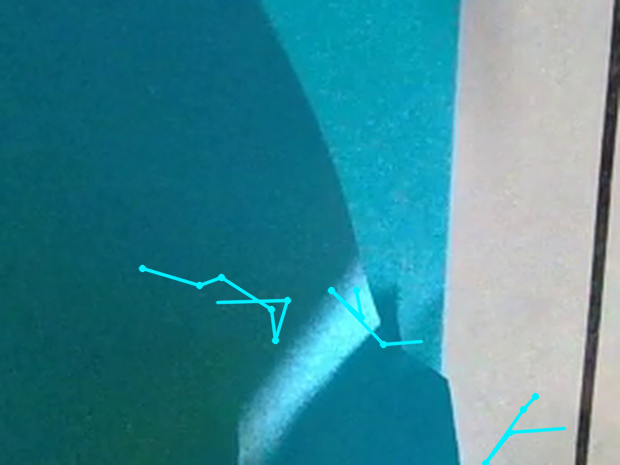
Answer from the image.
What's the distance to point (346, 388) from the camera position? 9.4 centimeters
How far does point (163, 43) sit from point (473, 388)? 6.9 centimeters
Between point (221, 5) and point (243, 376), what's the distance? 3.2 centimeters
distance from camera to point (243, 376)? 8.3 centimeters
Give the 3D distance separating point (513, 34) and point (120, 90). 5.9 centimeters
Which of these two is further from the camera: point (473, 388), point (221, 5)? Point (473, 388)
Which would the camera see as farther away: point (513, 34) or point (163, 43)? Point (513, 34)
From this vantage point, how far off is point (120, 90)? 6.8 centimeters
